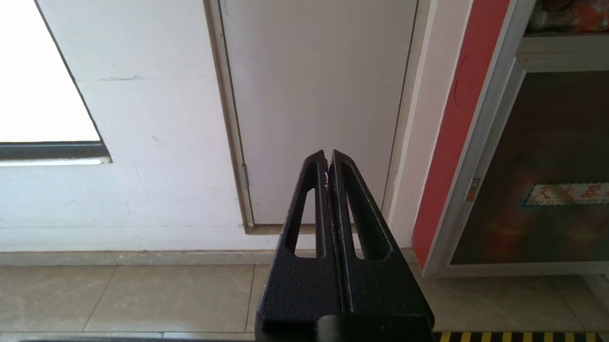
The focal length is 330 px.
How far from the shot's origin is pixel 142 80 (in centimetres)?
95.8

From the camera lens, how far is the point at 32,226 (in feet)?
4.51

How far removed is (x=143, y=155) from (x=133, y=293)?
63.4cm

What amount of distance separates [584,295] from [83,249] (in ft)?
6.90

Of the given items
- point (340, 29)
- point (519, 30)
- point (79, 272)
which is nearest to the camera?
point (519, 30)

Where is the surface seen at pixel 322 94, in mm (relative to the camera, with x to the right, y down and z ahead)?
(56, -234, 1003)

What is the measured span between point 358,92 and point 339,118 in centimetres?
10.3

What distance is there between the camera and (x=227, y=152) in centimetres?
110.7

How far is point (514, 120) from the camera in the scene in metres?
0.79

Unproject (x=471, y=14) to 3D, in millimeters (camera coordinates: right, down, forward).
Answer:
(416, -389, 813)

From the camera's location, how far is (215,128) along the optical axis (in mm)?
1051

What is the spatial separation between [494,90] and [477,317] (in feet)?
2.93

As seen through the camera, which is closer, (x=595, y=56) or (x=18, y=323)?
(x=595, y=56)

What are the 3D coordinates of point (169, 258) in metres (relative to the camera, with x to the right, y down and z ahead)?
(-0.598, 0.389, 1.425)

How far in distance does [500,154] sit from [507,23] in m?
0.33

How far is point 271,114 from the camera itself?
3.432 ft

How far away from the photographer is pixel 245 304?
1.28 metres

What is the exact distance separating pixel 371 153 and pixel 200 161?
0.60 meters

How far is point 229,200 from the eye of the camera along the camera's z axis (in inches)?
48.83

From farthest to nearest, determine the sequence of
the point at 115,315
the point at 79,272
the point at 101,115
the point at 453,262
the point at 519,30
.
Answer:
the point at 79,272 → the point at 115,315 → the point at 453,262 → the point at 101,115 → the point at 519,30

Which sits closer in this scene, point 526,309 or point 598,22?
point 598,22

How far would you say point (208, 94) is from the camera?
0.98 metres

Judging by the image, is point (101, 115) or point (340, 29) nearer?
point (340, 29)
